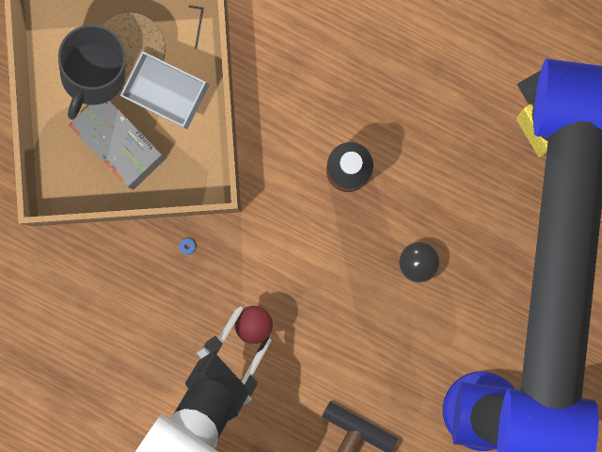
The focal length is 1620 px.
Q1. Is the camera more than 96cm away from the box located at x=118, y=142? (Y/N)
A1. Y

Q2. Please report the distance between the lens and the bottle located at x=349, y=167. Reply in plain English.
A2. The depth of the bottle located at x=349, y=167 is 217cm.

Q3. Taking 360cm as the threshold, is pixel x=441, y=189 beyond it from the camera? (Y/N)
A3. N

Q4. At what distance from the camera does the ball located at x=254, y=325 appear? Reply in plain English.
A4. The distance between the lens and the ball located at x=254, y=325 is 219cm.

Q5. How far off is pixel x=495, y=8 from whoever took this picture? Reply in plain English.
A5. Relative to the camera, pixel x=495, y=8 sits at a depth of 233cm.

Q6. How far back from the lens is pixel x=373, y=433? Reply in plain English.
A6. The picture puts pixel x=373, y=433 at a depth of 229cm.

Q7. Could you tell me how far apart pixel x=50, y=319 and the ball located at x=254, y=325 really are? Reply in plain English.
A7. Taking depth into account, pixel x=50, y=319 and the ball located at x=254, y=325 are 32cm apart.

